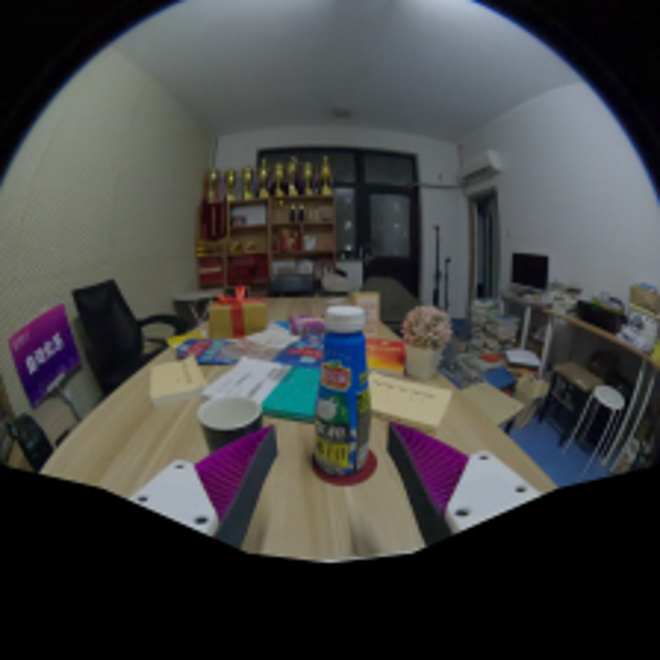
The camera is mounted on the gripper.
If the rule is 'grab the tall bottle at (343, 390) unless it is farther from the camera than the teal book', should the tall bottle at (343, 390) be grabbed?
Yes.
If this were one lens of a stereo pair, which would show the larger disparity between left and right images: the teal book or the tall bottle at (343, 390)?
The tall bottle.
